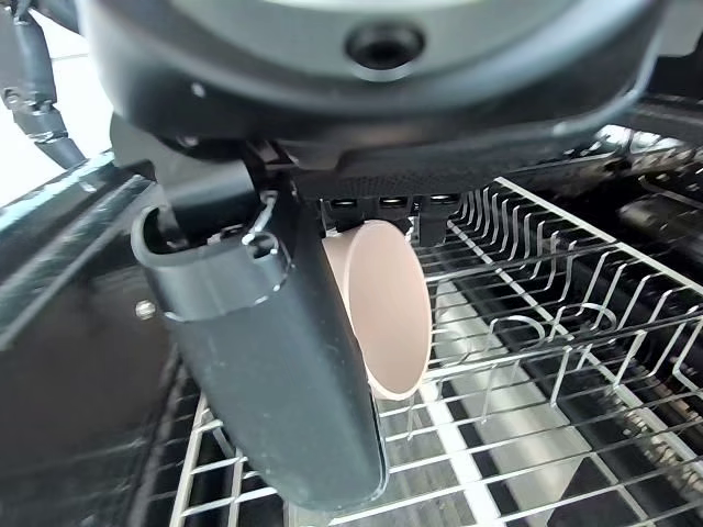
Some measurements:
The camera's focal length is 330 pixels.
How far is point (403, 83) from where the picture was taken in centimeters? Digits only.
4.8
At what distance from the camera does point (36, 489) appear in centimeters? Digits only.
16.8
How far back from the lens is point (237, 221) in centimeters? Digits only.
6.6
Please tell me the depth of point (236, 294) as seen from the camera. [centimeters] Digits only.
6.2
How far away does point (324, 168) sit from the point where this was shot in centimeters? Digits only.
6.6
